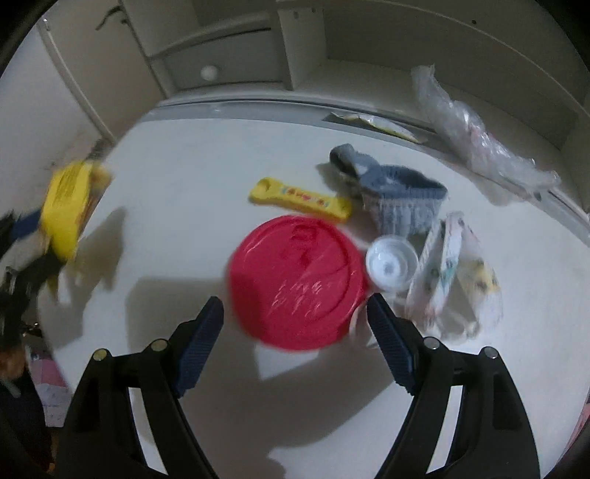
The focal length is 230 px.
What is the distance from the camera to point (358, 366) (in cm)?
11.5

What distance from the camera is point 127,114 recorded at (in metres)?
0.665

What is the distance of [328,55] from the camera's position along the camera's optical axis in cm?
28.1

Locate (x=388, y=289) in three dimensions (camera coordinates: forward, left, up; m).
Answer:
(0.125, -0.055, -0.029)

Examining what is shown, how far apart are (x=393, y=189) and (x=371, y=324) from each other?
0.077m

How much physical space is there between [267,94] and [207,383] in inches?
12.06

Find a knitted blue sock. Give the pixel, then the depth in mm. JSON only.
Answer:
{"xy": [398, 195], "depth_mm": 119}

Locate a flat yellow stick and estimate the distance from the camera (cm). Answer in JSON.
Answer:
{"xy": [298, 199], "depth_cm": 15.7}

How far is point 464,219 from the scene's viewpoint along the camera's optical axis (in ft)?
0.463

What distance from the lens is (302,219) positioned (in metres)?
0.143

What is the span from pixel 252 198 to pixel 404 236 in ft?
0.372

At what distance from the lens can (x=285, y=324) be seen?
117 mm

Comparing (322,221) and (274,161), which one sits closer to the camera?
(322,221)

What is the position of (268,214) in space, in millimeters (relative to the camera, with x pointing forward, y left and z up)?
(166, 20, 20)

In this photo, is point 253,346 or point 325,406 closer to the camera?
point 325,406

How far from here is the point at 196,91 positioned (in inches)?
11.47

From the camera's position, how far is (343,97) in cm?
22.1

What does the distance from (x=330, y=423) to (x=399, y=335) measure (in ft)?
0.257

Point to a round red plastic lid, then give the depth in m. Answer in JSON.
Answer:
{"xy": [295, 280], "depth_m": 0.126}

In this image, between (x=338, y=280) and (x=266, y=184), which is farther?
(x=266, y=184)
